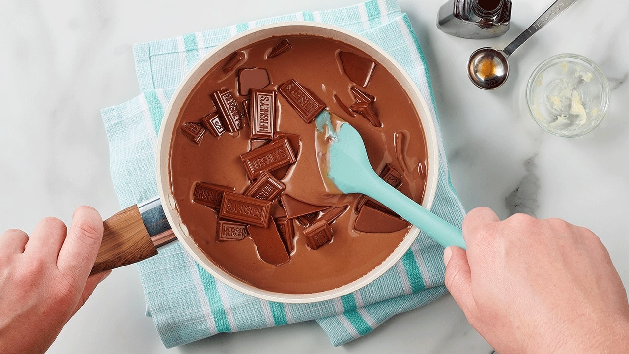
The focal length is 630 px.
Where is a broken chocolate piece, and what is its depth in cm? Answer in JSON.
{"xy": [268, 157], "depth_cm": 41.4}
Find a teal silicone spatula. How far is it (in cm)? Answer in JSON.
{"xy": [366, 182], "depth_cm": 40.2}
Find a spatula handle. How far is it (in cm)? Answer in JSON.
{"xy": [415, 213], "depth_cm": 38.6}
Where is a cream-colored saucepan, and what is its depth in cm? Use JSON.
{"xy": [163, 213], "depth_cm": 40.2}
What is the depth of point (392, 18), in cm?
50.4
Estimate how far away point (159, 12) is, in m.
0.522
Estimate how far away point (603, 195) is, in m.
0.517
